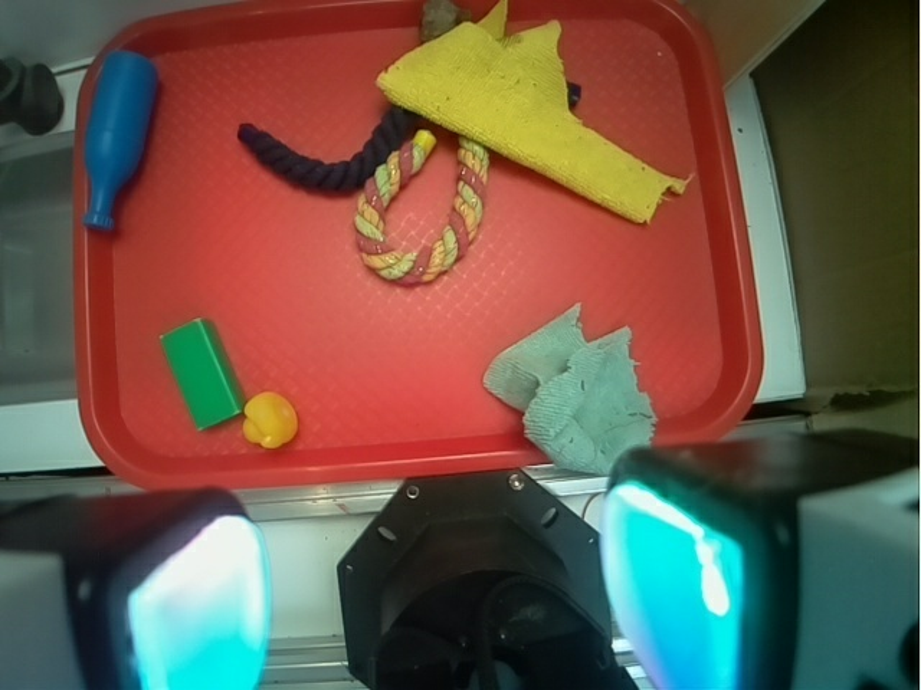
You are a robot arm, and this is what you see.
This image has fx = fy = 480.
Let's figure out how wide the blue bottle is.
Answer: approx. 34 millimeters
